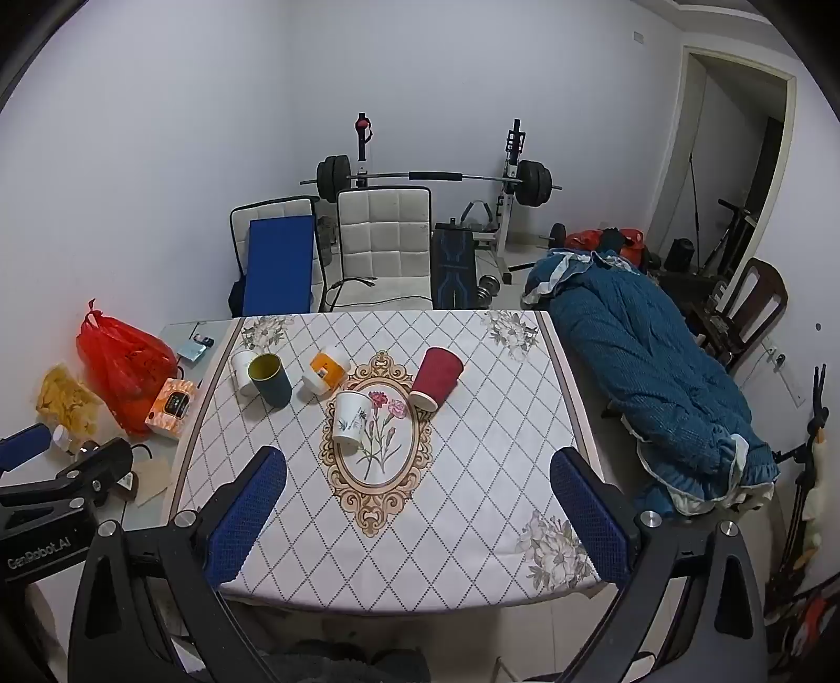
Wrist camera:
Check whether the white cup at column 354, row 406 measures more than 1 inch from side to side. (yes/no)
Yes
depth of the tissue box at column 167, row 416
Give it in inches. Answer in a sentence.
In camera coordinates, the tissue box at column 167, row 416 has a depth of 21.9 inches.
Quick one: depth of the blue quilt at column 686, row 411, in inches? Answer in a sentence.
Looking through the camera, the blue quilt at column 686, row 411 is about 36.6 inches away.
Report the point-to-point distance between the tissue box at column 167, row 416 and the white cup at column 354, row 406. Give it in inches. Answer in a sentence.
A straight line from the tissue box at column 167, row 416 to the white cup at column 354, row 406 would be 17.5 inches long.
